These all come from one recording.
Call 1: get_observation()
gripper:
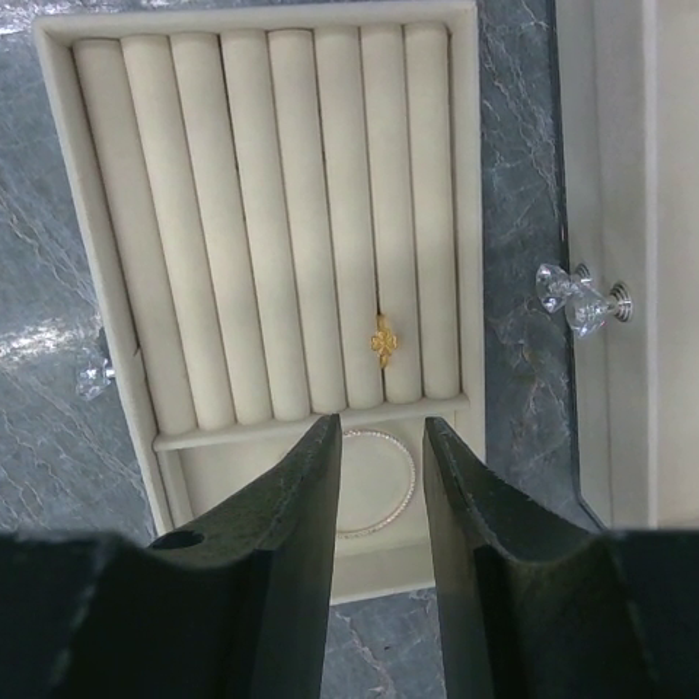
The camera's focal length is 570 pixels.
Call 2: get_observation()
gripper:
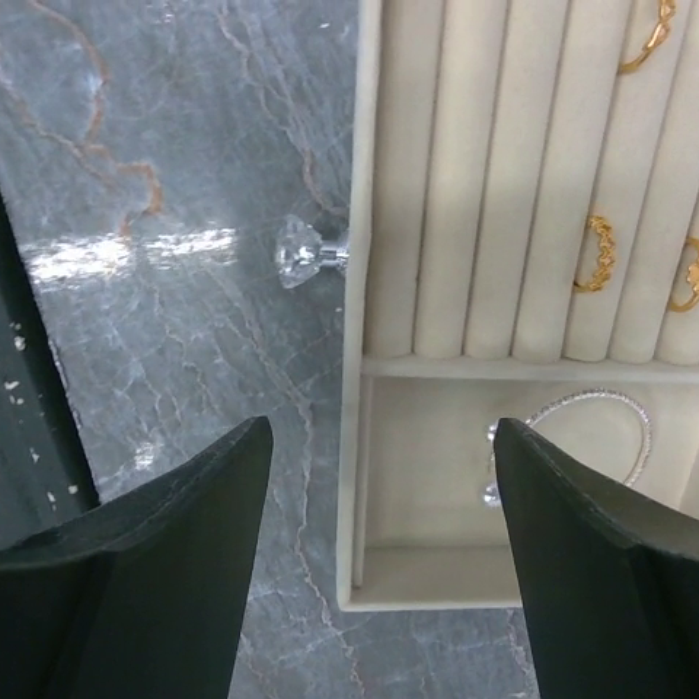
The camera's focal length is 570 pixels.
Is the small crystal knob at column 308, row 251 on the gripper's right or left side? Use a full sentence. Relative to the gripper, the small crystal knob at column 308, row 251 is on the left.
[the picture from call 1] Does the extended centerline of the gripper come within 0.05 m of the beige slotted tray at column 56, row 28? no
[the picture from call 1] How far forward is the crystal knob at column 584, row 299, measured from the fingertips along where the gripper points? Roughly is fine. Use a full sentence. Along the gripper's pointing direction, the crystal knob at column 584, row 299 lies ahead of the fingertips by 0.06 m.
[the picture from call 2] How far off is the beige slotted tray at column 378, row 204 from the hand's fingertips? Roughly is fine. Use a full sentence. The gap from the gripper tips to the beige slotted tray at column 378, row 204 is around 0.06 m.
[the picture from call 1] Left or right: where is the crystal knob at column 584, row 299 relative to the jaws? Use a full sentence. To bring the tool in line with the crystal knob at column 584, row 299, nudge it right.
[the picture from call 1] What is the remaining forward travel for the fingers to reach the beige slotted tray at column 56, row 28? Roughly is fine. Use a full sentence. For the fingertips to be even with the beige slotted tray at column 56, row 28, the arm must advance 0.10 m.
